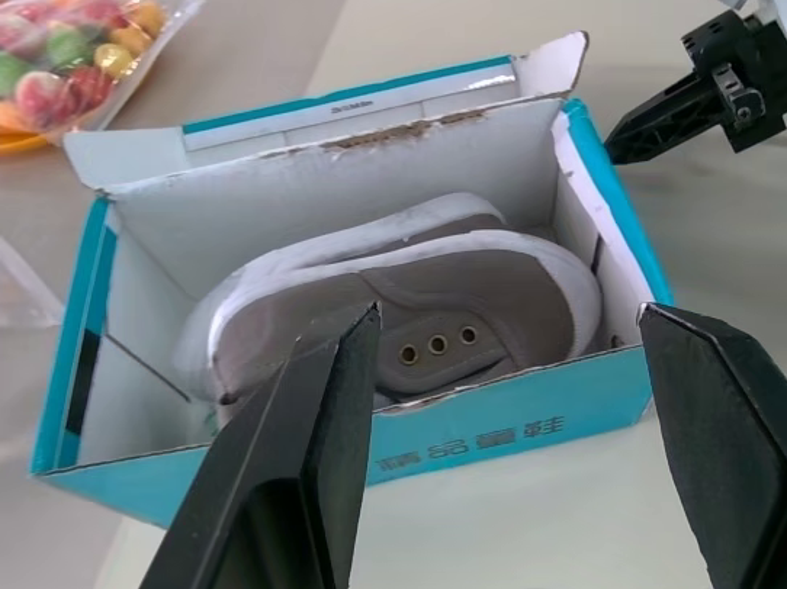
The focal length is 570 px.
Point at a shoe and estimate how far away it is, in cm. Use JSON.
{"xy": [482, 306], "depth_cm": 23.2}
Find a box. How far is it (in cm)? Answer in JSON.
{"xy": [201, 198], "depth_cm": 24.5}
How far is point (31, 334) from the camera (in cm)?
31.3
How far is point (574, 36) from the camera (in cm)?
25.6
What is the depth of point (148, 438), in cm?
21.8
